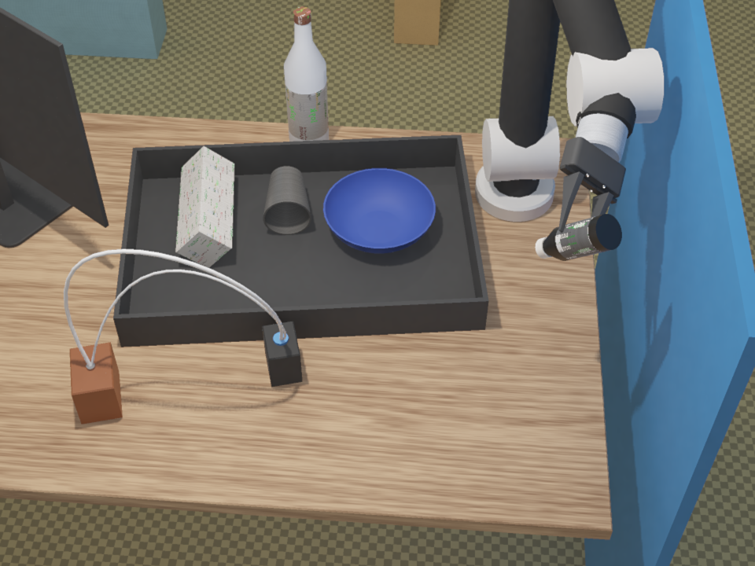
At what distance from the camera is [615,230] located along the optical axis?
5.092 ft

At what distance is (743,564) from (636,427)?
0.676 m

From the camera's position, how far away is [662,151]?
1.815 metres

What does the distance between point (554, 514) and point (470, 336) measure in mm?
347

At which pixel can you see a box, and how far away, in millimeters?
(205,207), 1933 millimeters

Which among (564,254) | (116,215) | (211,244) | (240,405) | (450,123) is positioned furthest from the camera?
(450,123)

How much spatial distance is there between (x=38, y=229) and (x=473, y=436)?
34.11 inches

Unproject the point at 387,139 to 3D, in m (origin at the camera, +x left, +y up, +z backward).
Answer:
(-0.018, 0.263, -2.072)

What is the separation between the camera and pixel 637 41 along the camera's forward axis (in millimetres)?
3530

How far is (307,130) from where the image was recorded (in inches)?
82.77

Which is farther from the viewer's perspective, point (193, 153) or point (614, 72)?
point (193, 153)

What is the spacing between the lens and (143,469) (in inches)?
66.94

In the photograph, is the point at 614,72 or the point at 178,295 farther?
the point at 178,295

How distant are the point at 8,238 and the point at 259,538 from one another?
84.6 centimetres

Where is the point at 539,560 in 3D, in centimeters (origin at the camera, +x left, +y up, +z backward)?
(-33.9, -58.4, -237.4)

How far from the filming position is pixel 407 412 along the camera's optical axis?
69.67 inches

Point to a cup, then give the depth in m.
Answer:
(286,213), 2.035 m

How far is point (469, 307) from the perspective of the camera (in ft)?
6.004

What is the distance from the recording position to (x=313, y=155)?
2.086m
